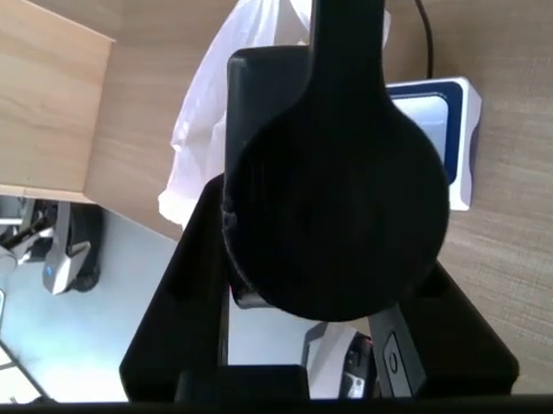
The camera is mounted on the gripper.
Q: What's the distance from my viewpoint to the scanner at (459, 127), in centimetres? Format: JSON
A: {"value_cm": 31.1}
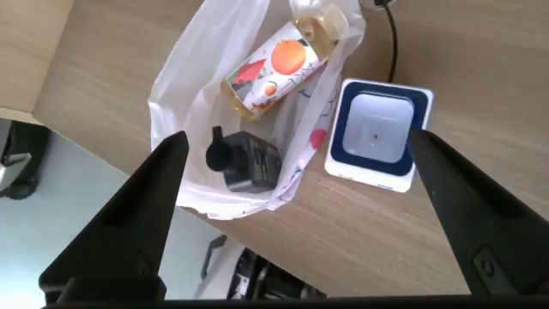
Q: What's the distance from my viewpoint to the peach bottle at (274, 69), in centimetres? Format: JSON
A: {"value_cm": 34.1}
